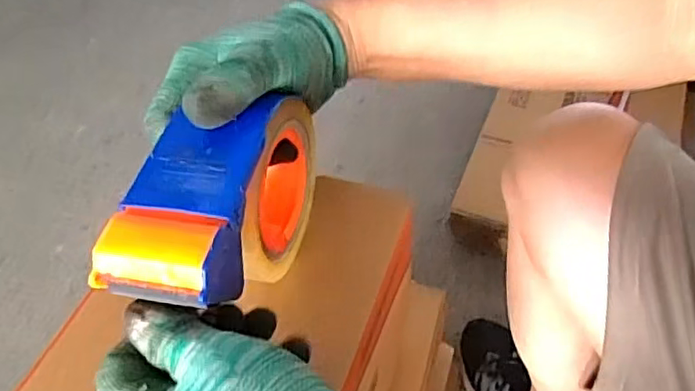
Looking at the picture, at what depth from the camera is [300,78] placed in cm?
34.6

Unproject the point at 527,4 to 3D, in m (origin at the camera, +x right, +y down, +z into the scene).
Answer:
(0.114, -0.121, 0.378)

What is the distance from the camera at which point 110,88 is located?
1294 millimetres

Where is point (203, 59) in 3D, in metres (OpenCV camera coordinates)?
(-0.084, -0.080, 0.348)

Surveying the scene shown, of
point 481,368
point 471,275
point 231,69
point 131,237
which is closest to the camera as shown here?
point 131,237

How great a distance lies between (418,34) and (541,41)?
0.260 ft

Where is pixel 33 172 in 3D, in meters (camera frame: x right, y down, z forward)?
(-0.588, -0.043, 1.114)

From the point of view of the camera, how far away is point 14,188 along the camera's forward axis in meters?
1.090

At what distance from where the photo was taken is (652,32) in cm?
37.2

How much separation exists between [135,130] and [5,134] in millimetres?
336

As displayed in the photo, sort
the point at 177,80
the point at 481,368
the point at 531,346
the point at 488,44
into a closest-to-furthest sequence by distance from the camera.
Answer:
1. the point at 177,80
2. the point at 488,44
3. the point at 531,346
4. the point at 481,368

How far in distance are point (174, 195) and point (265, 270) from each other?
8.2 centimetres

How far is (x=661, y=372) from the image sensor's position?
43.2 centimetres

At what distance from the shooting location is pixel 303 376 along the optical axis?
23.4 centimetres

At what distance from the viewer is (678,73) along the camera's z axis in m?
0.387

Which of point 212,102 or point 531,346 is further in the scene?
point 531,346

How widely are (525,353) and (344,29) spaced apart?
0.357 meters

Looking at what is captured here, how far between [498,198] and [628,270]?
1.536 ft

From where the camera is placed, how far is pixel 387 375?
53.6 centimetres

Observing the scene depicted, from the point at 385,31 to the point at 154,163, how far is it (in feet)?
0.564

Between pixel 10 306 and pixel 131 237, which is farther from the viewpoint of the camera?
pixel 10 306

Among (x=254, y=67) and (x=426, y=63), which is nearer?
(x=254, y=67)

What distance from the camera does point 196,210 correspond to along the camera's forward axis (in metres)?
0.279
